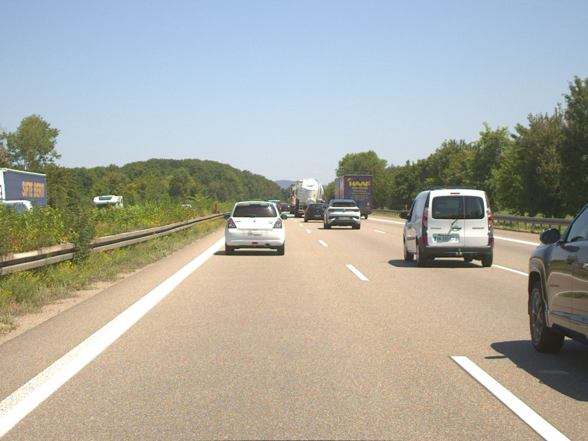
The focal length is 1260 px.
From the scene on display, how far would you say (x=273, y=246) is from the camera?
33644mm

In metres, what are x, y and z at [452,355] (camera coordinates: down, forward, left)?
(1.34, 12.63, -1.59)

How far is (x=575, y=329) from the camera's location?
38.1 ft

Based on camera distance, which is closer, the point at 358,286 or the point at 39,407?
the point at 39,407

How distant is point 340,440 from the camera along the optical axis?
812 cm

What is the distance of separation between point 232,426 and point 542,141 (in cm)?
7127

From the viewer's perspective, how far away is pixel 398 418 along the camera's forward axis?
887 centimetres

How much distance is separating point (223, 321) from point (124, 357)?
358 centimetres

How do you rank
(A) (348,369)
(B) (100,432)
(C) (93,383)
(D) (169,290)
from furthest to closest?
1. (D) (169,290)
2. (A) (348,369)
3. (C) (93,383)
4. (B) (100,432)

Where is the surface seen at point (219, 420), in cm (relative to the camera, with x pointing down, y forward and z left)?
(138, 878, 52)

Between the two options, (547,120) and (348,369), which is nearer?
(348,369)

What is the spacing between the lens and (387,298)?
19702mm

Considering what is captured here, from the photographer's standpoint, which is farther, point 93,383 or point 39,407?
point 93,383

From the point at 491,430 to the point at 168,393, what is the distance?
288 centimetres

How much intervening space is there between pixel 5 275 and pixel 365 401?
8969mm

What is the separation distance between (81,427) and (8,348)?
16.0ft

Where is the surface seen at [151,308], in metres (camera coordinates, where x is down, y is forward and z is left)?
(1.24, 17.86, 2.02)

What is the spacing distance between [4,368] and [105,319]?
181 inches

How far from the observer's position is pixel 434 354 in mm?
12746

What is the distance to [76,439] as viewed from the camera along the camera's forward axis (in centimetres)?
812

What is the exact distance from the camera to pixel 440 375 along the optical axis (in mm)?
11087

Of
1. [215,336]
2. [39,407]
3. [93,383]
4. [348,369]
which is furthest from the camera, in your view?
[215,336]

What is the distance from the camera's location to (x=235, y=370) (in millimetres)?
11297
